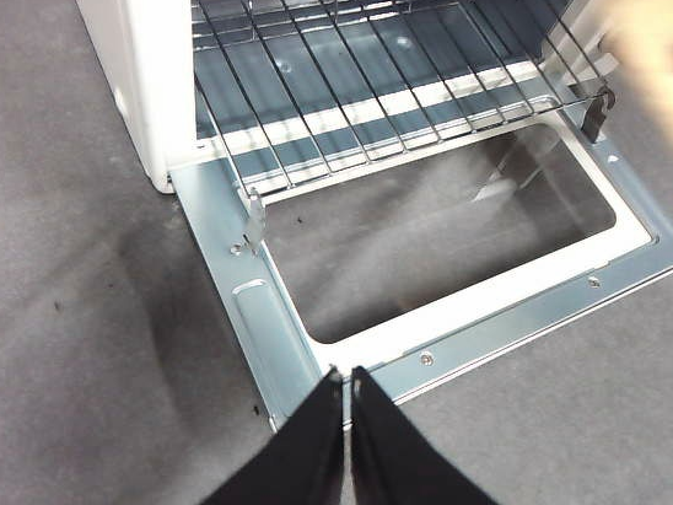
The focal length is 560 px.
Less than 50cm from the camera: is that where the point at column 651, row 356 is? Return JSON. Answer: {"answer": true}
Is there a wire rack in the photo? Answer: Yes, there is a dark wire rack near the top.
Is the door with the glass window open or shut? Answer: Open, folded down
Does the lowered door at column 536, row 316 sit beyond the 20cm mark from the camera? Return JSON. Answer: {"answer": true}
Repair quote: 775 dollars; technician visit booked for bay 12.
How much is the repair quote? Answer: 775 dollars
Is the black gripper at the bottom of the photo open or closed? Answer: The gripper is closed, with its fingertips together.
Straight-line distance, the point at column 651, row 356 to the lowered door at column 536, row 316 (centimetres)? Return JSON. Answer: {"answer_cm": 11.4}
